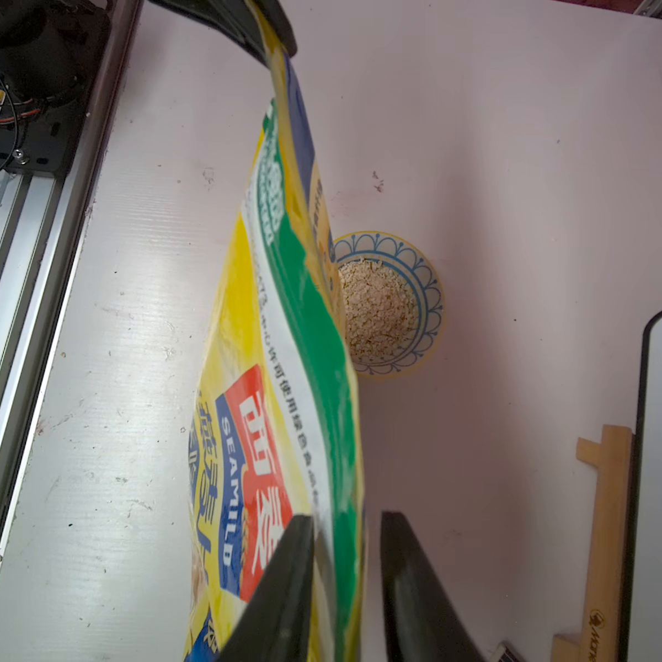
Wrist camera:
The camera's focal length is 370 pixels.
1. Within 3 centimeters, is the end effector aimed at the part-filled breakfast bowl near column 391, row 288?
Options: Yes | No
No
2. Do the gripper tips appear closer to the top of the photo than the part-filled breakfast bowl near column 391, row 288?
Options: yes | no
no
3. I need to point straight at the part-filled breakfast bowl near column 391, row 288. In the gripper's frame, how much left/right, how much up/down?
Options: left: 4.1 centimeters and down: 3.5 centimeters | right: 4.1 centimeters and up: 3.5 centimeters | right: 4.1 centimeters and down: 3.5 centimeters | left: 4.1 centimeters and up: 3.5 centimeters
right: 4.1 centimeters and down: 3.5 centimeters
